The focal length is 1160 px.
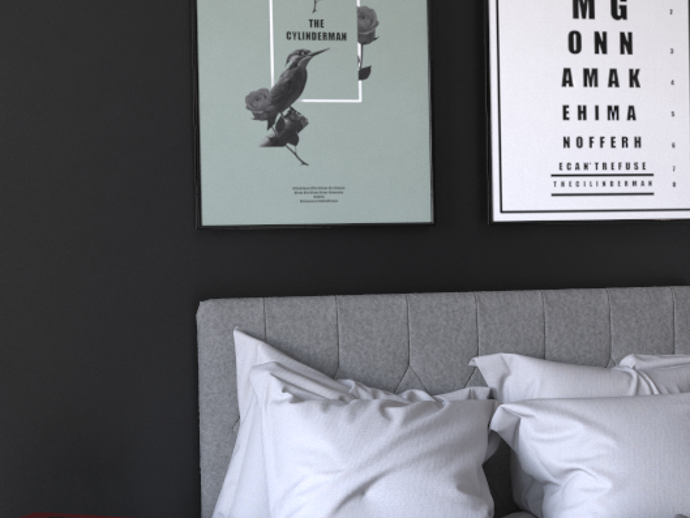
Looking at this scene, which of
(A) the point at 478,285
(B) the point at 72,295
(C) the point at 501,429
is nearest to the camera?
(C) the point at 501,429

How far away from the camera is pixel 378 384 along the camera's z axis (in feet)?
12.0

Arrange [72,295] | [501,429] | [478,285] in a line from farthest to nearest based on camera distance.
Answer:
[478,285] → [72,295] → [501,429]

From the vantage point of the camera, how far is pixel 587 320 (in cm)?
382

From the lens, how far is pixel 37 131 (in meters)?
3.65

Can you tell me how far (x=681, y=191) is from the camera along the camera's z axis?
4.01 meters

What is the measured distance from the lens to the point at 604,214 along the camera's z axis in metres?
3.95

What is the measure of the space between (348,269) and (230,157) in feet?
1.76

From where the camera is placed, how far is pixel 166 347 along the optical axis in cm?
372

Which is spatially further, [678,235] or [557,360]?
[678,235]

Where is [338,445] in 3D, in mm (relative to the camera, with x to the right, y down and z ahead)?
(-18, 508, 3141)

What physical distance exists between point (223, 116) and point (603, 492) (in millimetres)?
1643

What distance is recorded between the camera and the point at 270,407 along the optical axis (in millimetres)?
3341

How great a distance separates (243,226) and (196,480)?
2.74ft

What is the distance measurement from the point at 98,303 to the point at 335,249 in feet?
2.58

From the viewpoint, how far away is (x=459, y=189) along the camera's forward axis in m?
3.91

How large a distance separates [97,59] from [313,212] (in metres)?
0.84

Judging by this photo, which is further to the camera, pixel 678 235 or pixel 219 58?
pixel 678 235

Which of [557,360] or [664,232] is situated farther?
[664,232]

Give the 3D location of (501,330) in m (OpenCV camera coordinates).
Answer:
(0.51, 0.23, 3.76)

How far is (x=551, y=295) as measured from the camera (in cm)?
381

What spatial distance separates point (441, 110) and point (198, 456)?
140 cm

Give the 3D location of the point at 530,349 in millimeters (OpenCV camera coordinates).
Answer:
(605, 294, 3768)
